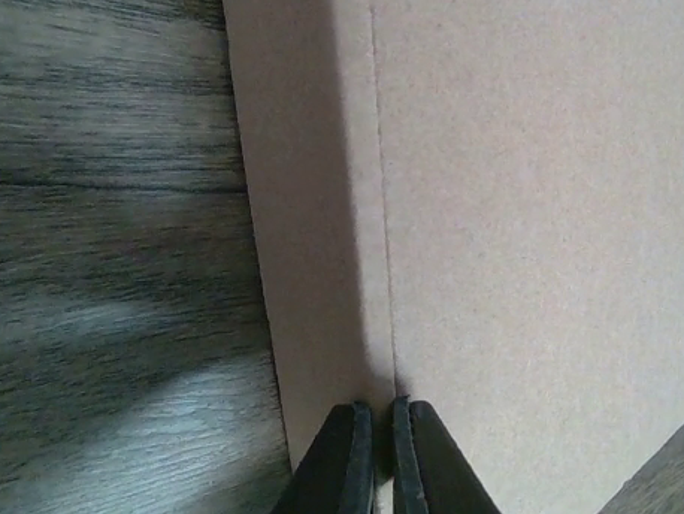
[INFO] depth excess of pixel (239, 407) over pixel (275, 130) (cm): 2.3
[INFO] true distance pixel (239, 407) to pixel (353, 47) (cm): 7.1
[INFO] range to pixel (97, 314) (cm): 9.4
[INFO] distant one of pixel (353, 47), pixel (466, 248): pixel (466, 248)
